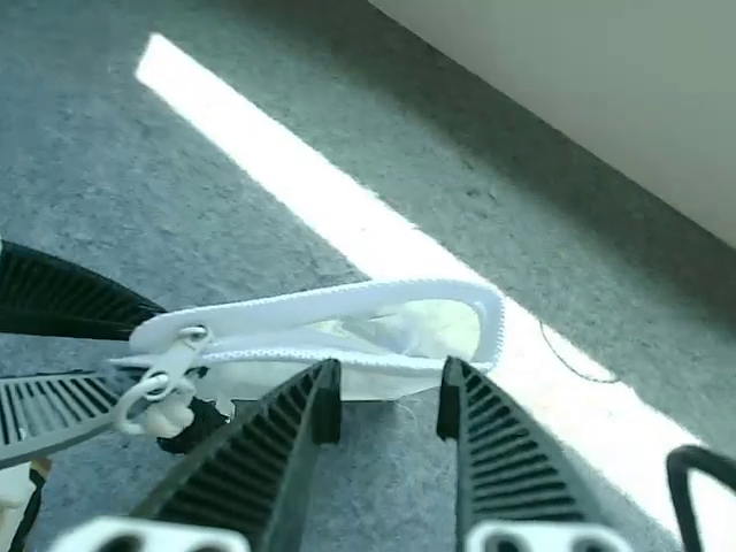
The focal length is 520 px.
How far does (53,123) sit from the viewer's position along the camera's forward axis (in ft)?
1.366

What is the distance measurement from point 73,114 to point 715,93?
1.714ft

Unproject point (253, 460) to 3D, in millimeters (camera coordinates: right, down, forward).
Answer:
(-23, 34, 95)

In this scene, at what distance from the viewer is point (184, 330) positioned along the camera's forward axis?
0.517 ft

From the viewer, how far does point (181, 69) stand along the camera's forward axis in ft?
1.538

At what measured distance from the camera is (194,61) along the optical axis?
477 mm

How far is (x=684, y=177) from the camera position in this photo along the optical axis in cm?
47.8

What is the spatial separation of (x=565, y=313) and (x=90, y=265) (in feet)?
1.180

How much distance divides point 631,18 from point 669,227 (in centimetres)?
18.8

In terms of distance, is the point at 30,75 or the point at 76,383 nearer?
the point at 76,383

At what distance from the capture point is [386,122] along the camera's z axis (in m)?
0.486

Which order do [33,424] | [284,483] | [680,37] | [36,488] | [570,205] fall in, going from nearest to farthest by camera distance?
[284,483], [33,424], [36,488], [680,37], [570,205]

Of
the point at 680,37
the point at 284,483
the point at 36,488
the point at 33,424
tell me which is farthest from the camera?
the point at 680,37

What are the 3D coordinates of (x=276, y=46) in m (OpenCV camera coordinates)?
(-0.102, -0.223, 0.505)

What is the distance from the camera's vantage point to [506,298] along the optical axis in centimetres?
41.6

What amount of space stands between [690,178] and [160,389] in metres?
0.489

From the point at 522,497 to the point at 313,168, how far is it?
392 millimetres

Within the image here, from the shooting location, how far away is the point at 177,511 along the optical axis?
8.2 cm

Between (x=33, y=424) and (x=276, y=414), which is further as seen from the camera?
(x=33, y=424)

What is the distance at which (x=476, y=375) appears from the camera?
12.0 cm

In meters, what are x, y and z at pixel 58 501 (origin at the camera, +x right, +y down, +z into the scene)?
(-0.185, 0.129, 0.297)

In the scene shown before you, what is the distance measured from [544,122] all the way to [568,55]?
70mm

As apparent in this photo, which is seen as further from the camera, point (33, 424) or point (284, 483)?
point (33, 424)
